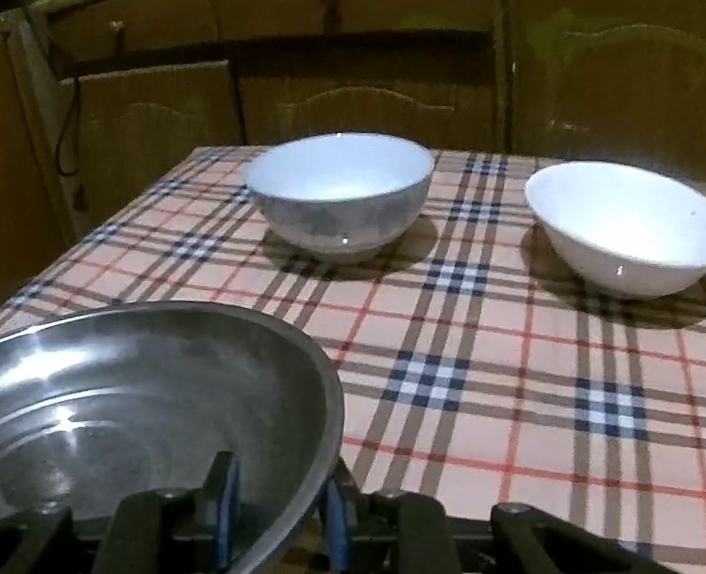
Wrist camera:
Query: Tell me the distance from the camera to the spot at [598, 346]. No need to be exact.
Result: 311 millimetres
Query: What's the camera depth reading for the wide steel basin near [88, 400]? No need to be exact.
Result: 208 millimetres
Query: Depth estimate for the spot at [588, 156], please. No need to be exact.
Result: 670 millimetres
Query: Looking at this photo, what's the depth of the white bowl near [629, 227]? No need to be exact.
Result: 386 millimetres
